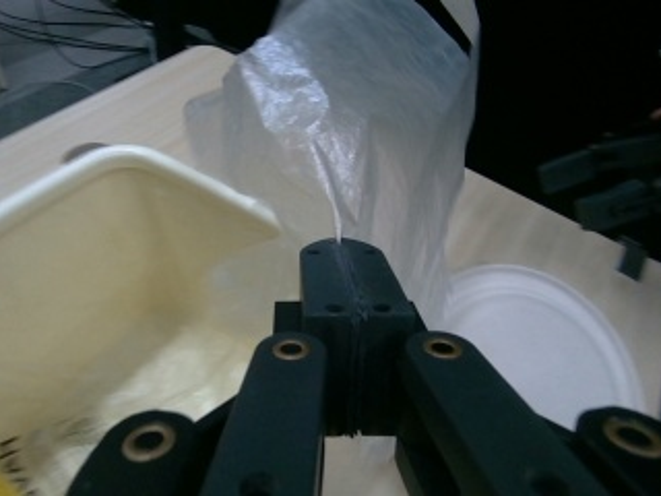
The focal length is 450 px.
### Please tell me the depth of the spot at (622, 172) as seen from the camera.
14.2 inches

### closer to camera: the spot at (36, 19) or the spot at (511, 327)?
The spot at (511, 327)

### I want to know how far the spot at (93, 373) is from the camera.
11.3 inches

